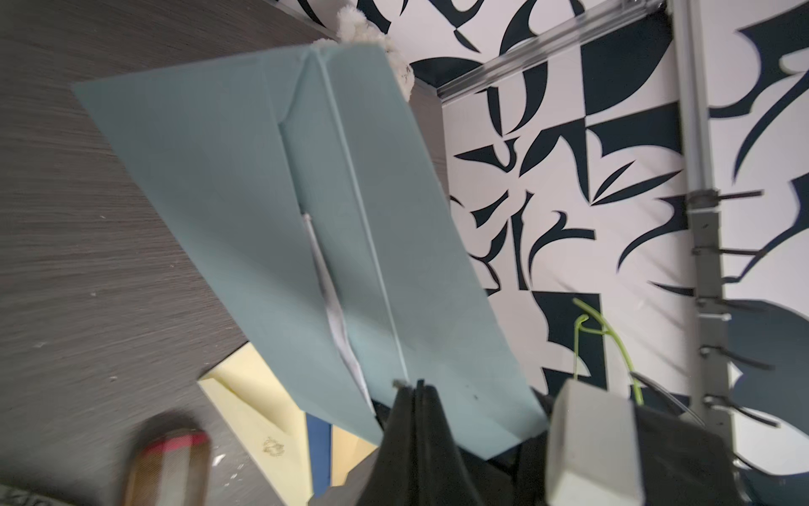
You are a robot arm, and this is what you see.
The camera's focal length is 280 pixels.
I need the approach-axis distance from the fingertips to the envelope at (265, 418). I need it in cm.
13.6

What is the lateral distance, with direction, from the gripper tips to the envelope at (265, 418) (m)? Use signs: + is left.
0.164

